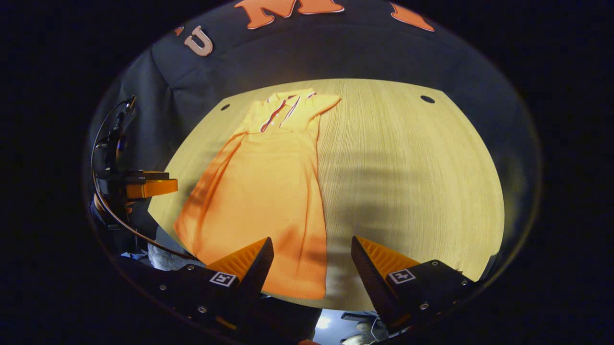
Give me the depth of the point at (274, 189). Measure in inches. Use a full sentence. The camera is separated from the point at (274, 189) by 10.5 inches.
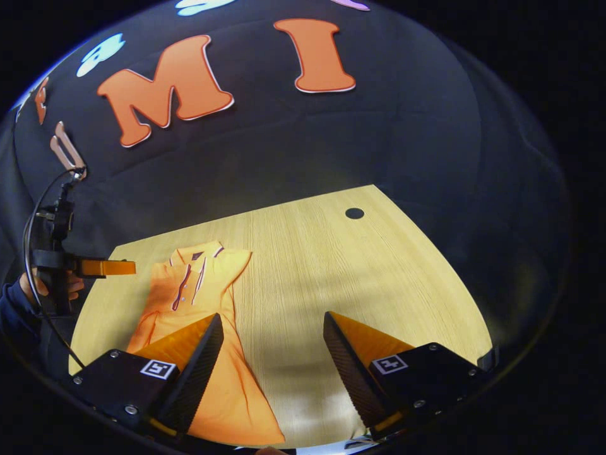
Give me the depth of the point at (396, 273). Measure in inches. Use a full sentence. The camera is separated from the point at (396, 273) by 14.6 inches.
